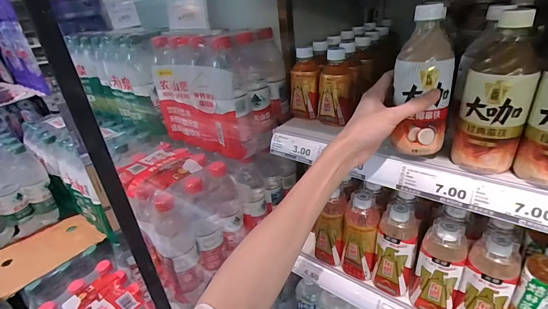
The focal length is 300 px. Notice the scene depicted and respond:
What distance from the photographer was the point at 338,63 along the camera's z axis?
52.9 centimetres

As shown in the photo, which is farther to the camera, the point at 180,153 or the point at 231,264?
the point at 180,153

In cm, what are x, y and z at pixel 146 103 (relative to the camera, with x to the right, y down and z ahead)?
(-29.9, -12.0, 71.0)

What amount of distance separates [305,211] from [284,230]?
0.035 meters

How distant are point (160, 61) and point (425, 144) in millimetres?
537

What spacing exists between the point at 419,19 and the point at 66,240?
893mm

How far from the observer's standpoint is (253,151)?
0.605 m

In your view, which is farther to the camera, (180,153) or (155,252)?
(180,153)

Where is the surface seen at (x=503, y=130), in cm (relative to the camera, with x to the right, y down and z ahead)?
(26.5, -2.8, 34.9)

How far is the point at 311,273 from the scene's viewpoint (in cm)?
66.0

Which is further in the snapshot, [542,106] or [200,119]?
[200,119]

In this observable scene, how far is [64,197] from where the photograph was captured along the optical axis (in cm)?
81.0

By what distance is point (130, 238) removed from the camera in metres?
0.398

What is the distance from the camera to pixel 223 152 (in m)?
0.598

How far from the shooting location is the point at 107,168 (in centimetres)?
34.9

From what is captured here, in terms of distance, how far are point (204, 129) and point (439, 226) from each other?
0.456m

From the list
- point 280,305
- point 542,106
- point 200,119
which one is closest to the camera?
point 542,106

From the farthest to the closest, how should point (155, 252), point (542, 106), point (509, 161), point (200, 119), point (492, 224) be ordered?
point (200, 119) → point (155, 252) → point (492, 224) → point (509, 161) → point (542, 106)

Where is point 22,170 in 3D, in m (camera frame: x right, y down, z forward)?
(-0.648, 0.042, 0.779)

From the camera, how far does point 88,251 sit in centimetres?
71.2

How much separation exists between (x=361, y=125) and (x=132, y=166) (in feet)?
1.508

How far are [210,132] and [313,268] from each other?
14.46 inches

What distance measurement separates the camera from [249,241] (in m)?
0.344
